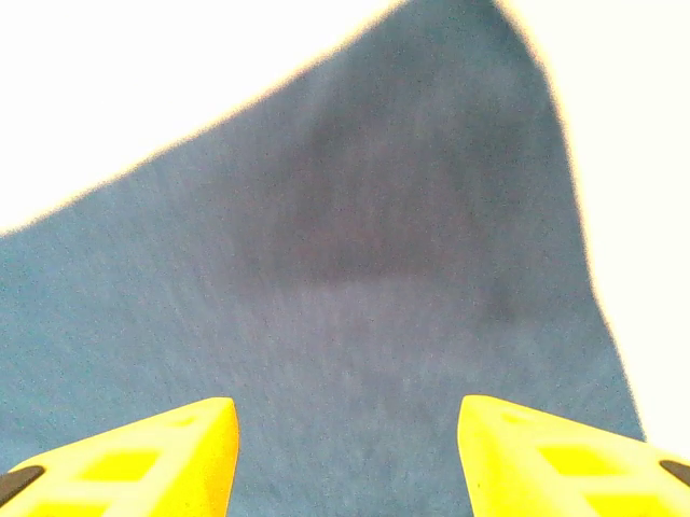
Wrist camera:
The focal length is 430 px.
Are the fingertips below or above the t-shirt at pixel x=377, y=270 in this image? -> below
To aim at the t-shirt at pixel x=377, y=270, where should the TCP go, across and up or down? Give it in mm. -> 9 mm right; 16 mm up
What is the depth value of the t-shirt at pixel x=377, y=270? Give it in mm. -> 121 mm
